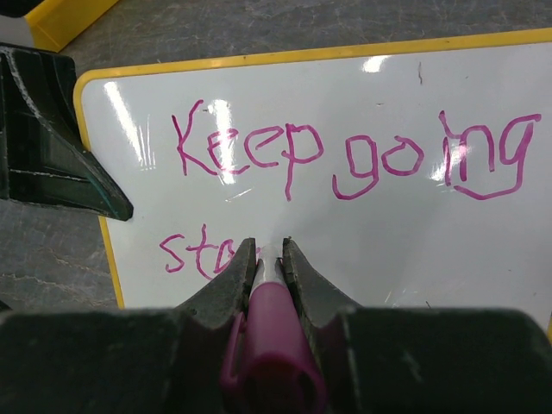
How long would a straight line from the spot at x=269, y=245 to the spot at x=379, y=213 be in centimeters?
7.1 cm
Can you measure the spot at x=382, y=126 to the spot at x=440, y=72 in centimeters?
3.7 cm
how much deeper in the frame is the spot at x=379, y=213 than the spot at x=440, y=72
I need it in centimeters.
2.9 cm
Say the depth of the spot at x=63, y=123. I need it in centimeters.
22.6 cm
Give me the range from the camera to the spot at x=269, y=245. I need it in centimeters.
21.7 cm
